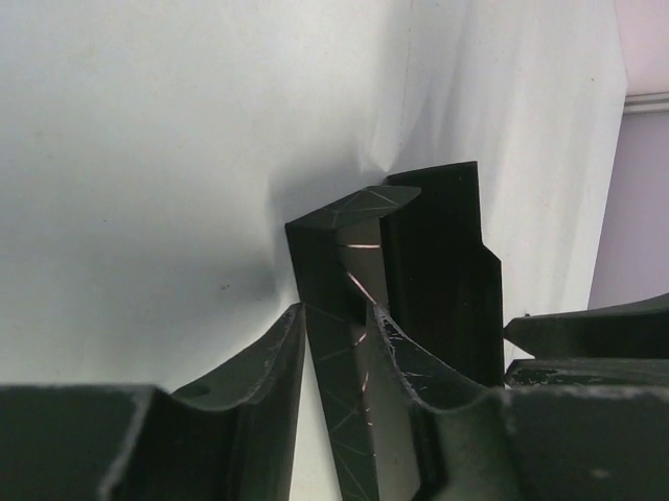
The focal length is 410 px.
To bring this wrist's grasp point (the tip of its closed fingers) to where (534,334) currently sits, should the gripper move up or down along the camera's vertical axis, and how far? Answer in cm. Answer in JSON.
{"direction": "down", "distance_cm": 2.7}

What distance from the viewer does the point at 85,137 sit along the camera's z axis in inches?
3.79

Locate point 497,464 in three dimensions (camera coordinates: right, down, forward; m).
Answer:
(0.014, 0.018, 0.034)

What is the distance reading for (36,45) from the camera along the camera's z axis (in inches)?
3.42

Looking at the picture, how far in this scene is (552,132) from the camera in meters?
0.397

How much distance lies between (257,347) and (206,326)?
37 millimetres

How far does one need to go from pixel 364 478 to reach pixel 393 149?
0.152 meters

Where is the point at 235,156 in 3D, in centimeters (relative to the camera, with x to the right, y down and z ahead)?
(-3.2, -3.1, 12.9)

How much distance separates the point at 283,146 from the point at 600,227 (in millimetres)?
721

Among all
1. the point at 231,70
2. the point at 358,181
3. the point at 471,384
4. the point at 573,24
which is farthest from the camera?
the point at 573,24

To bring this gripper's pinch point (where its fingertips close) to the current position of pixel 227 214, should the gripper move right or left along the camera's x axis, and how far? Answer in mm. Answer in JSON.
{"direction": "left", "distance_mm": 33}

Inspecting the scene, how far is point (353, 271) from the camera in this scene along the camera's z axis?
0.467ft

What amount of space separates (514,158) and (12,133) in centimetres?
32.2

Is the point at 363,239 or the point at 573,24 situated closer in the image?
the point at 363,239

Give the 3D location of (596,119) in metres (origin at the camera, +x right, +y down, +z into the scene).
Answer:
(0.350, -0.182, 0.548)

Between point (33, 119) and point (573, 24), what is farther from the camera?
point (573, 24)

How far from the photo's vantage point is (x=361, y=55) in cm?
16.8

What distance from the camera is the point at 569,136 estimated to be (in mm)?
449

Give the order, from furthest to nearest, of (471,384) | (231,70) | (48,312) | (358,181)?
(358,181) > (231,70) > (48,312) > (471,384)

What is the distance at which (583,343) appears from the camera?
8.54 inches

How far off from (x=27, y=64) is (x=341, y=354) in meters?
0.126

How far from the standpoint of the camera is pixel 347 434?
0.577 ft

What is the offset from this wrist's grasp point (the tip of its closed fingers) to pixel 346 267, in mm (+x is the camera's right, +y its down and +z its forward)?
(5, -13, -8)

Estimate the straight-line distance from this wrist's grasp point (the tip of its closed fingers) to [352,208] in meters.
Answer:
0.036

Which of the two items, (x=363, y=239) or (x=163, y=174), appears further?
(x=363, y=239)

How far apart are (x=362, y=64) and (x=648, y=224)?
77.0 centimetres

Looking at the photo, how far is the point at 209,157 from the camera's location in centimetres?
12.2
